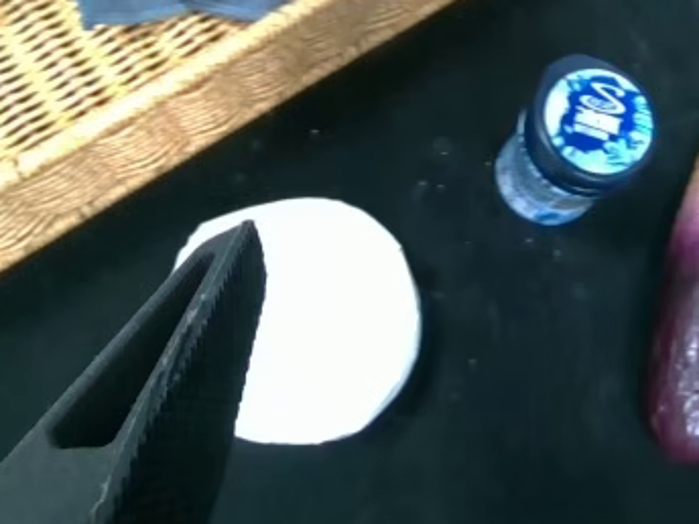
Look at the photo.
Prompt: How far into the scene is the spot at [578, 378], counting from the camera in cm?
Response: about 28.6 centimetres

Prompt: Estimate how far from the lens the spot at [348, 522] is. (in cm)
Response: about 28.5 centimetres

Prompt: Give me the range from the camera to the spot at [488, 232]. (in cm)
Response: about 29.8 centimetres

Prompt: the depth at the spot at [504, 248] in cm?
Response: about 29.6 centimetres

